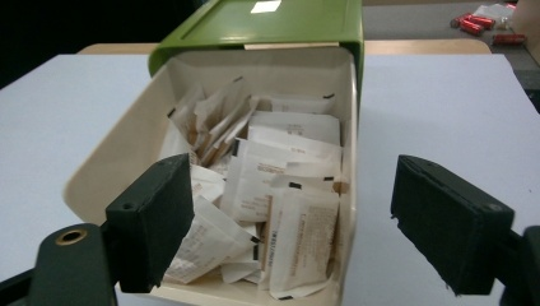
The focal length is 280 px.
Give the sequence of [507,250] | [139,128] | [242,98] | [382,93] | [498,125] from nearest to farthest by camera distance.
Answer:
[507,250]
[139,128]
[242,98]
[498,125]
[382,93]

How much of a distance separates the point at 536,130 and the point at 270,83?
260 millimetres

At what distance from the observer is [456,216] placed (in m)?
0.07

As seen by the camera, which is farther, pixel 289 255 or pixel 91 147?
pixel 91 147

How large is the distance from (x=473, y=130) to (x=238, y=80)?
0.775 ft

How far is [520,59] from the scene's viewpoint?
153.9cm

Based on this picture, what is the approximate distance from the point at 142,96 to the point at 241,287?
0.14 meters

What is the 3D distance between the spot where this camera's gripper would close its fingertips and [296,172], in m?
0.06

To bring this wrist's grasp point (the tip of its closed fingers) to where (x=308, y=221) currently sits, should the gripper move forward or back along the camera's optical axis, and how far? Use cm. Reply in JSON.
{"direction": "forward", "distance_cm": 5.1}

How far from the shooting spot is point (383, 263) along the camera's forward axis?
0.20 m

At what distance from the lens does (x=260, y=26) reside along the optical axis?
8.00 inches

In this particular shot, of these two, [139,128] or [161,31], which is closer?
[139,128]

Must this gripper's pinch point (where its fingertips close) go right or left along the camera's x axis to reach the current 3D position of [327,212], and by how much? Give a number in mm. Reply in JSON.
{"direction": "right", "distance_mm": 28}

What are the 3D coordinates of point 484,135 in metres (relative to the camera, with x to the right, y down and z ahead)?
(0.208, -0.016, 0.266)

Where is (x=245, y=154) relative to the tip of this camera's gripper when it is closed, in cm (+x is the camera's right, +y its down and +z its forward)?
(-2.3, -0.5, 5.3)

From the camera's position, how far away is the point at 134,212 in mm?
64

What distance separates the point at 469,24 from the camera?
68.80 inches

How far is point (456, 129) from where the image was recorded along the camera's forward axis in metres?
0.28

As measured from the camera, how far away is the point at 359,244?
0.686 ft

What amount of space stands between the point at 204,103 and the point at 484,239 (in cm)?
17.2

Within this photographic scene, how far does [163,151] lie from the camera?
0.19m

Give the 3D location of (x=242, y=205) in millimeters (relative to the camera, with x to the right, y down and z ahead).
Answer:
(-16, 32, 165)

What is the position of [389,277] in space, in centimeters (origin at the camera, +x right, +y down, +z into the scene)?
(8.2, 8.6, 18.9)

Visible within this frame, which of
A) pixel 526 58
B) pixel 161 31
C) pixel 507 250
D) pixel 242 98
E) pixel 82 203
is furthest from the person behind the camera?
pixel 526 58

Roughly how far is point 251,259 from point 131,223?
4.54 inches

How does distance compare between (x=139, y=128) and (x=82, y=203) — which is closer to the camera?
(x=82, y=203)
